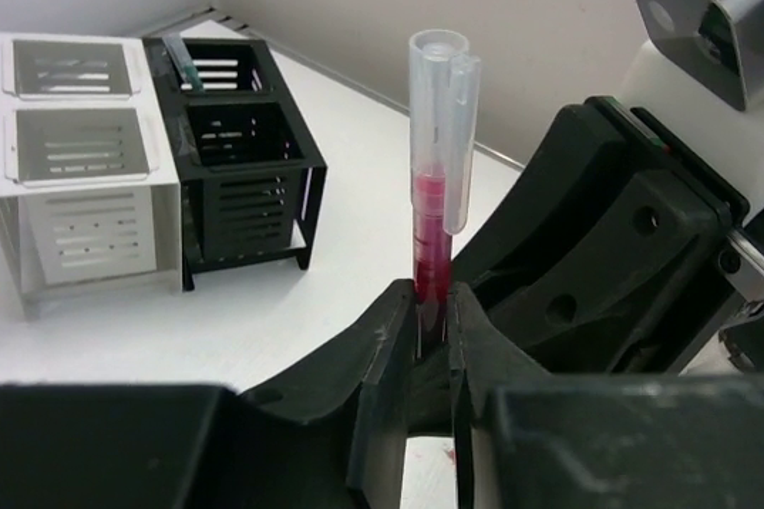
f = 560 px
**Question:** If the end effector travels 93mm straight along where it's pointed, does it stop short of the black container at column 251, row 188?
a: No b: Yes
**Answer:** b

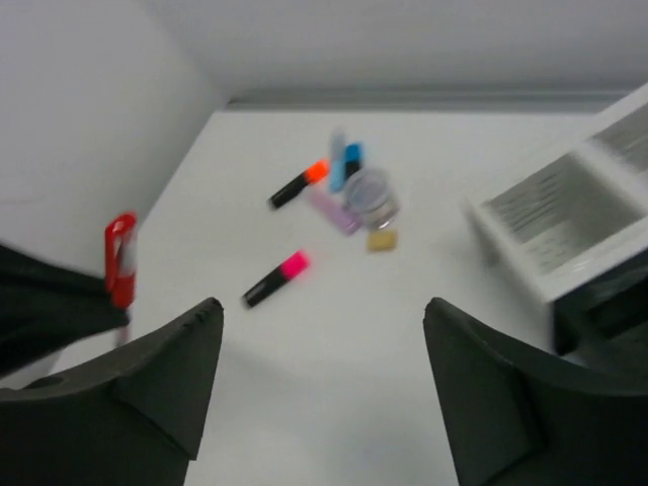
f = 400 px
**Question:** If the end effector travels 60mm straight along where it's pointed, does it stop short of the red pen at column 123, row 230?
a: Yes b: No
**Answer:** b

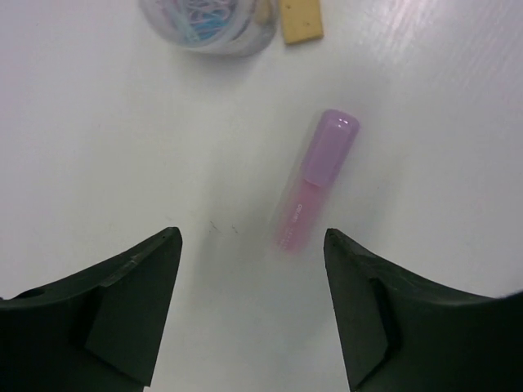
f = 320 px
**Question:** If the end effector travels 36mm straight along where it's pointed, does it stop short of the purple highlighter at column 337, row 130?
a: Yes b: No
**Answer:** a

